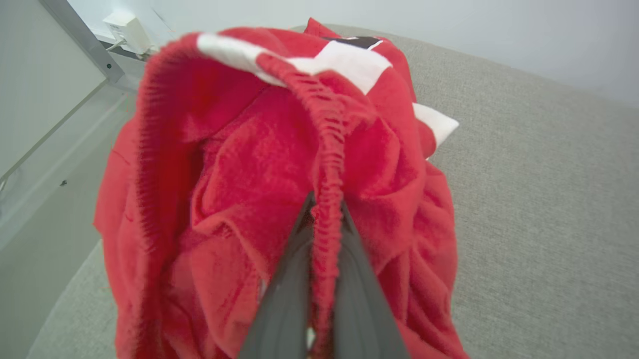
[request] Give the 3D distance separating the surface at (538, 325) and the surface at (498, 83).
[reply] 22.6cm
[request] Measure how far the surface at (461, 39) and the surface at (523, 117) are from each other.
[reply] 23.4cm
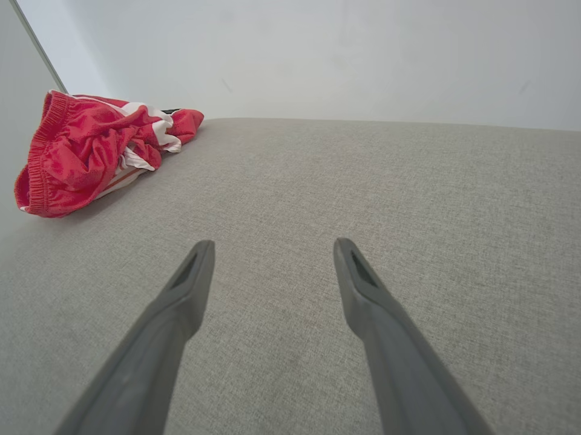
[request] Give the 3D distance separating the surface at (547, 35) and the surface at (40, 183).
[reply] 63.2cm
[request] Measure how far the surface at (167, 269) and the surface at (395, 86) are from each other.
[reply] 48.4cm
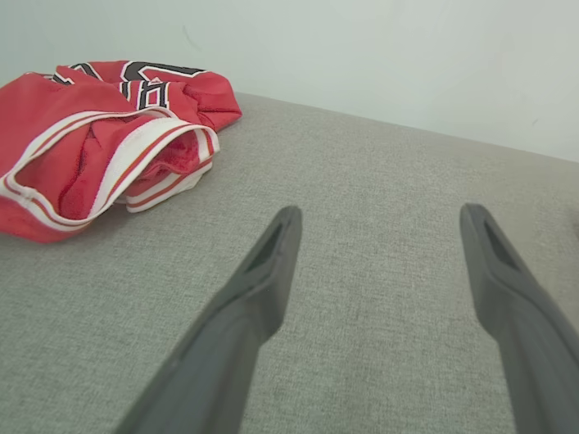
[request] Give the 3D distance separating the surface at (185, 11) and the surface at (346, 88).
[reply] 27.6cm
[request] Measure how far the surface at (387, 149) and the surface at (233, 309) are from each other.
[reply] 35.1cm
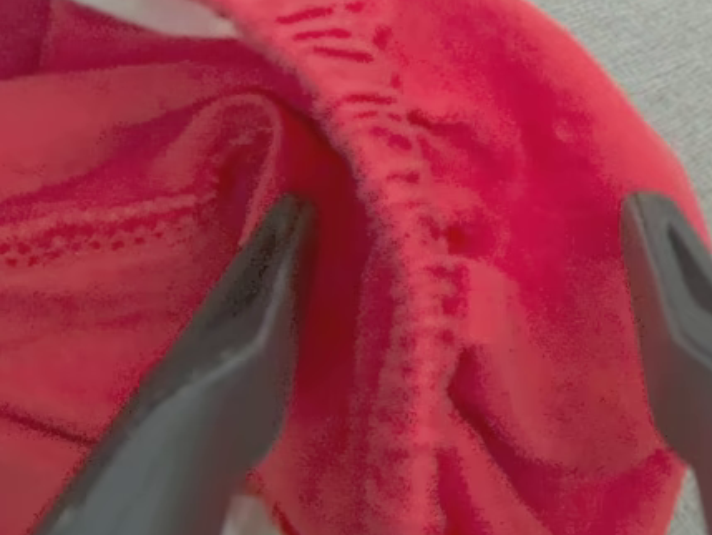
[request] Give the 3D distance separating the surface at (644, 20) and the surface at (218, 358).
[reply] 23.0cm
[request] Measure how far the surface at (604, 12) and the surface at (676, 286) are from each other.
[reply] 19.9cm
